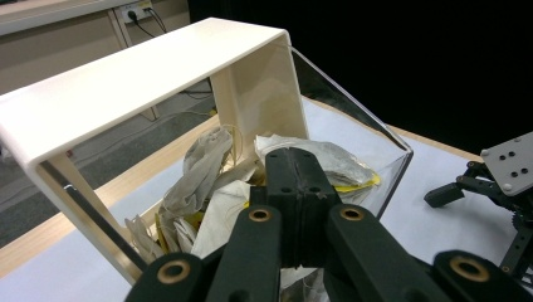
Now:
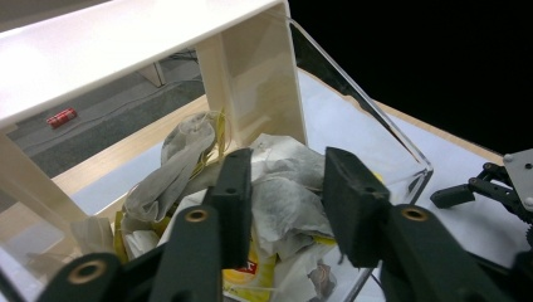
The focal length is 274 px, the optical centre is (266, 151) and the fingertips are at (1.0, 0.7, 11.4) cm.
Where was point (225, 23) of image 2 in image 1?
[238, 55]
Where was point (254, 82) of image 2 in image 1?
[258, 100]
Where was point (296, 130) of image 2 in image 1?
[299, 134]
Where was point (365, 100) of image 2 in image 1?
[353, 102]
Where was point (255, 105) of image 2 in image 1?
[259, 120]
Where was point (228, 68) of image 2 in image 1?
[236, 91]
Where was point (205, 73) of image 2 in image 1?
[218, 96]
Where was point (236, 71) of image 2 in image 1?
[244, 92]
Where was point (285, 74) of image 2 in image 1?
[287, 91]
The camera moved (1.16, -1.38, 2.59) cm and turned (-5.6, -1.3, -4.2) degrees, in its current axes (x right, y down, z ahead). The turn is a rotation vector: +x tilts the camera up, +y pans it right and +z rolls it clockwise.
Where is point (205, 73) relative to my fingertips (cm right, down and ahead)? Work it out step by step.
Match in image 1: (218, 96)
Lens distortion: small
Without the rotation = (218, 96) rotated by (5.6, 1.3, 4.2) degrees = (228, 65)
Parallax in x = 228 − 205 = 23 px
Pixels from centre = 228 − 266 = -38 px
Depth = (focal length × move right − pixels from centre × move ahead) / parallax = (274 × 1.16 − (-38) × 2.59) / 23 = (317.84 − (-98.42)) / 23 = 416.26 / 23 = 18.1 cm
Right of the camera = (x − centre x) × depth / focal length = (205 − 266) × 18.1 / 274 = -4.0 cm
Down from the camera = (y − centre y) × depth / focal length = (73 − 151) × 18.1 / 274 = -5.2 cm
From the fingertips = (right, down, depth) − fingertips = (-4.0, -5.2, 18.1) − (1.0, 0.7, 11.4) = (-5.0, -5.9, 6.7) cm
If I closed now, would that point be between the fingertips? no
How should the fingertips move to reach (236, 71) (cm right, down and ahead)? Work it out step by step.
Match in image 1: (244, 92)
Lens distortion: small
Without the rotation = (244, 92) rotated by (5.6, 1.3, 4.2) degrees = (255, 62)
Parallax in x = 255 − 236 = 19 px
Pixels from centre = 255 − 266 = -11 px
Depth = (focal length × move right − pixels from centre × move ahead) / parallax = (274 × 1.16 − (-11) × 2.59) / 19 = (317.84 − (-28.49)) / 19 = 346.33 / 19 = 18.2 cm
Right of the camera = (x − centre x) × depth / focal length = (236 − 266) × 18.2 / 274 = -2.0 cm
Down from the camera = (y − centre y) × depth / focal length = (71 − 151) × 18.2 / 274 = -5.3 cm
From the fingertips = (right, down, depth) − fingertips = (-2.0, -5.3, 18.2) − (1.0, 0.7, 11.4) = (-3.0, -6.0, 6.8) cm
If I closed now, would that point be between the fingertips? no
